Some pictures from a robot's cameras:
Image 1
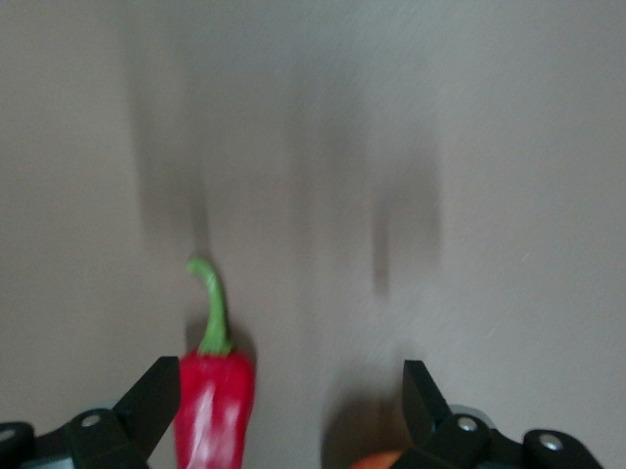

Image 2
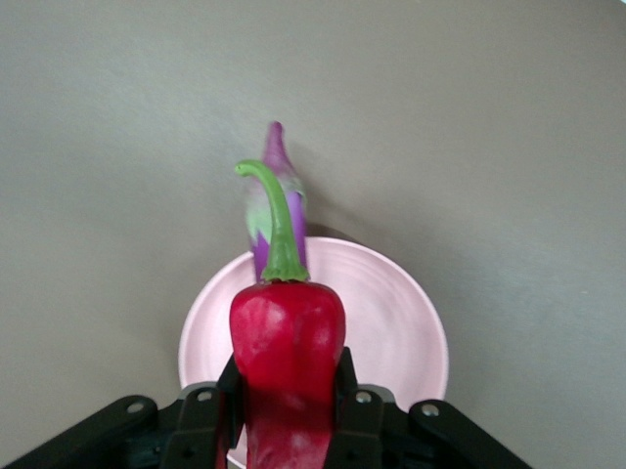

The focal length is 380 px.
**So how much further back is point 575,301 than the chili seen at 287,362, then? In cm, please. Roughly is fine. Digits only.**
17

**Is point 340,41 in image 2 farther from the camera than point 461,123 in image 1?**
Yes.

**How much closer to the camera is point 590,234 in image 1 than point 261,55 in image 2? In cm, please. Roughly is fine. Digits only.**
9

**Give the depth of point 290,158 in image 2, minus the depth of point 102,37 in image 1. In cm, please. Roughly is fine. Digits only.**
9

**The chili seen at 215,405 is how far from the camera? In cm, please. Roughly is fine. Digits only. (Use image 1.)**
19

